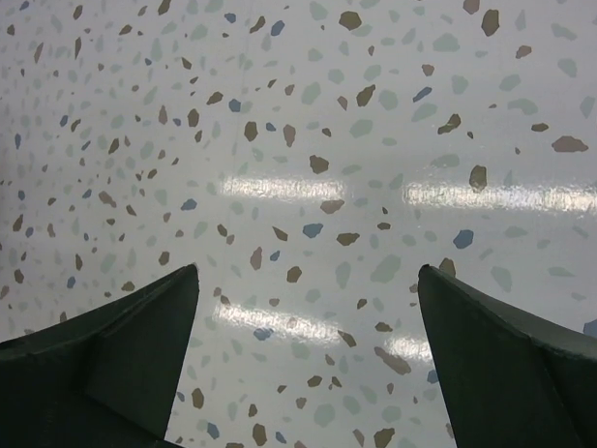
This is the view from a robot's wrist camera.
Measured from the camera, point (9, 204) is 0.500 metres away.
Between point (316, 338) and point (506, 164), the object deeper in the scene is point (316, 338).
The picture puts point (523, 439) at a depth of 0.075 metres.
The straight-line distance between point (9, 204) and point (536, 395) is 0.604 metres.
